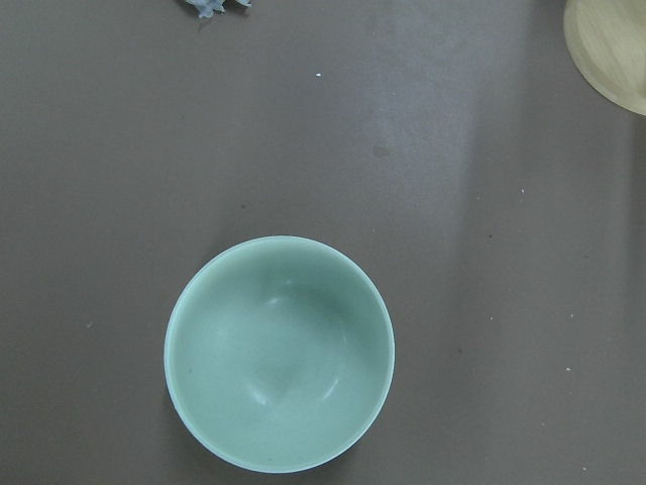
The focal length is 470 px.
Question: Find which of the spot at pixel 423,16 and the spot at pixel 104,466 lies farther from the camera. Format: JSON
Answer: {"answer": "spot at pixel 423,16"}

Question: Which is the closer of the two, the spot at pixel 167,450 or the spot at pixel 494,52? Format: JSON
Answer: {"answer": "spot at pixel 167,450"}

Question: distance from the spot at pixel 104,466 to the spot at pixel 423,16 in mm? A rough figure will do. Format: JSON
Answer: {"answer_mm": 411}

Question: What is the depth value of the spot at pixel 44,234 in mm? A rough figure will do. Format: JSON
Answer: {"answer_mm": 345}

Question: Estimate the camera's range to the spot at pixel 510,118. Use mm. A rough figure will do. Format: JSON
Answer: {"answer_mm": 363}

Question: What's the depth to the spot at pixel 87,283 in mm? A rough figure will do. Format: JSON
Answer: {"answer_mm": 337}

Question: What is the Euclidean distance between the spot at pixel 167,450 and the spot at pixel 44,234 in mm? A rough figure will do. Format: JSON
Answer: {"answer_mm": 179}

